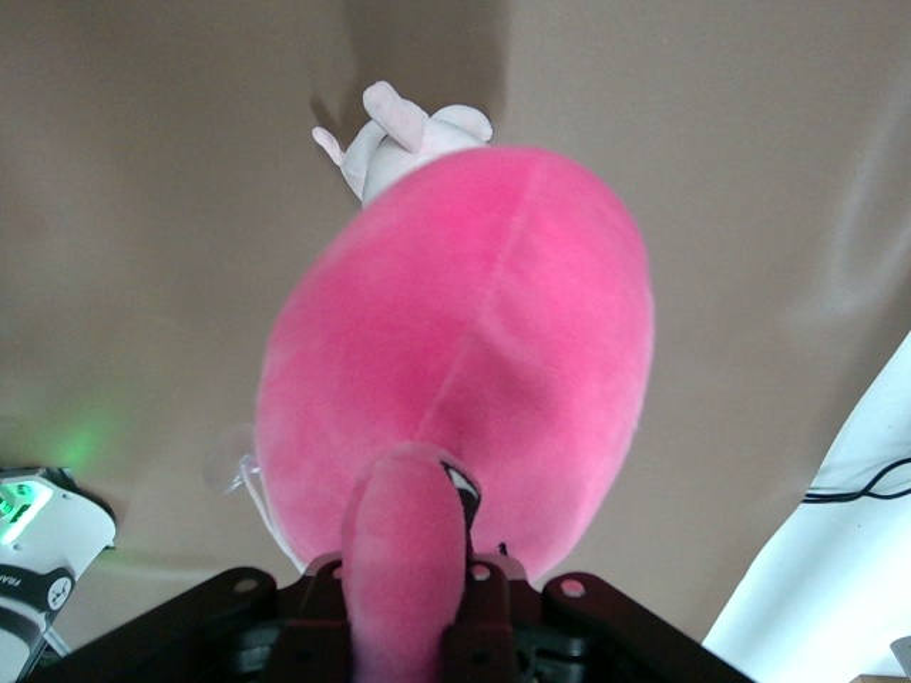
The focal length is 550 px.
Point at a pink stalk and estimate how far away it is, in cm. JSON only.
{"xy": [403, 555], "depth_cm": 10.4}
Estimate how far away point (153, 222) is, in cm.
49.0
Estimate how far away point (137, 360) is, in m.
0.594
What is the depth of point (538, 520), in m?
0.177
